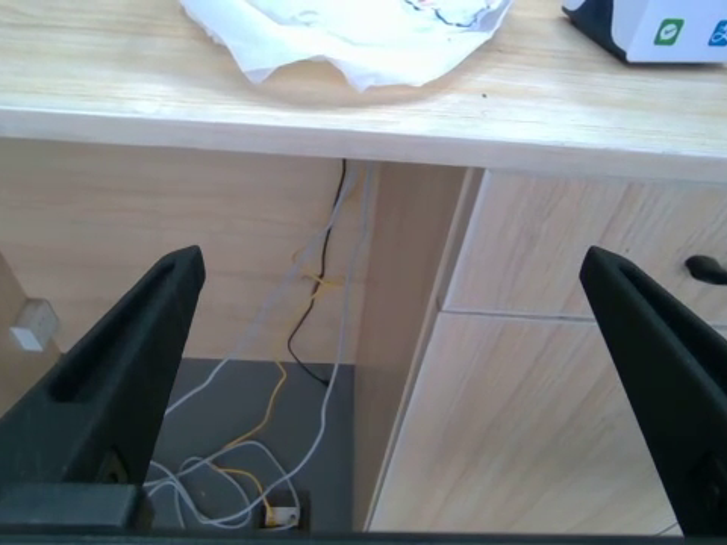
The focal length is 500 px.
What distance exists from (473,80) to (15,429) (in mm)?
316

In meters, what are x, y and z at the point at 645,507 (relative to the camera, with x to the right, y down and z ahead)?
(0.411, 0.344, 0.718)

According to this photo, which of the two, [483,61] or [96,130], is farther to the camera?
[483,61]

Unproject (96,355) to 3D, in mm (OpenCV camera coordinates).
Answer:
(-50, 15, 91)

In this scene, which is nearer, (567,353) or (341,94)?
(341,94)

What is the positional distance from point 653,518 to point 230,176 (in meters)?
0.86

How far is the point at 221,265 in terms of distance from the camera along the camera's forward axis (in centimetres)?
101.0

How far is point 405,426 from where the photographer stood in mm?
535

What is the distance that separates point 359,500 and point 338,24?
832 mm

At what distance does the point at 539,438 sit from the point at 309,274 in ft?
1.93

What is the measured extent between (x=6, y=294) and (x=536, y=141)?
1.09m

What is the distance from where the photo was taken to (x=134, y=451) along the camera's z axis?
90 mm

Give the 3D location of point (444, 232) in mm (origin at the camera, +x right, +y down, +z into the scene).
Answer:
(59, -29, 366)

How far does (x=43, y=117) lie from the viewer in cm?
28.0

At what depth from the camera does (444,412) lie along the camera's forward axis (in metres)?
0.52

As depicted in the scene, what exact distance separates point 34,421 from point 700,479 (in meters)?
0.11

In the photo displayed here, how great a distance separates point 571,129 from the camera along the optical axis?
0.981 feet

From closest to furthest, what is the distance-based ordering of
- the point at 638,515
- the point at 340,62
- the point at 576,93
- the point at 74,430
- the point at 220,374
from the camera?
the point at 74,430 → the point at 340,62 → the point at 576,93 → the point at 638,515 → the point at 220,374

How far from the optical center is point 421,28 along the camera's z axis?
0.31 m

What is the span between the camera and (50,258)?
3.281 ft

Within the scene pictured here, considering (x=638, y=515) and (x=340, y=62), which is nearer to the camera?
(x=340, y=62)

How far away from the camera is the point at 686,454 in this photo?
0.09m

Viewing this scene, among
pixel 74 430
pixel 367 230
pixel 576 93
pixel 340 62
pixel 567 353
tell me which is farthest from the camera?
pixel 367 230
